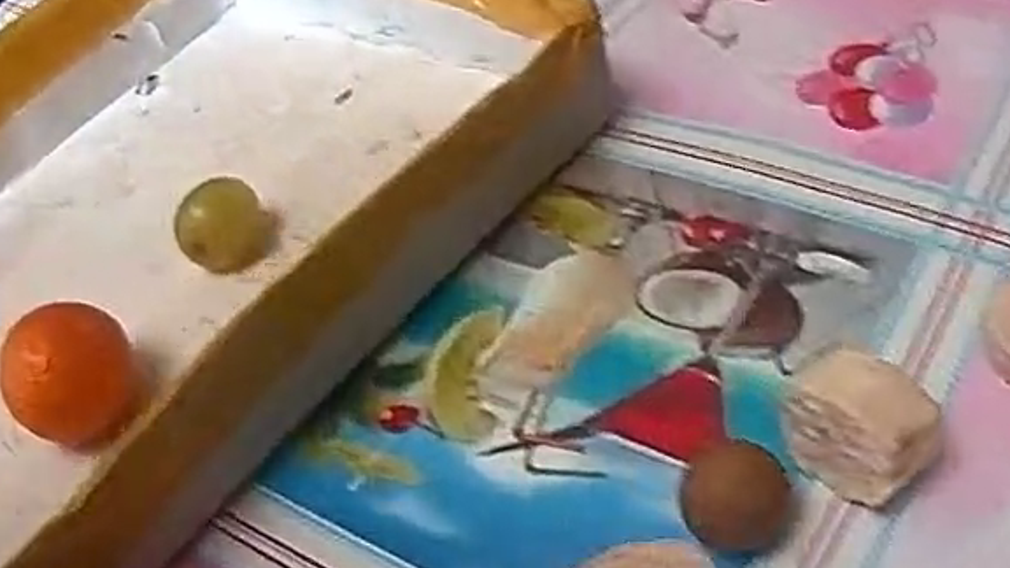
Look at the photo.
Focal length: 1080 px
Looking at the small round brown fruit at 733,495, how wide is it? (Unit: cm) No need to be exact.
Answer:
2 centimetres
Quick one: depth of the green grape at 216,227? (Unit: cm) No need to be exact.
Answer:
27 centimetres
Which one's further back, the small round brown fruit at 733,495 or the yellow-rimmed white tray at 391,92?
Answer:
the yellow-rimmed white tray
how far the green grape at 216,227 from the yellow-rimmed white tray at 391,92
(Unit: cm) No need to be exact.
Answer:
8 centimetres
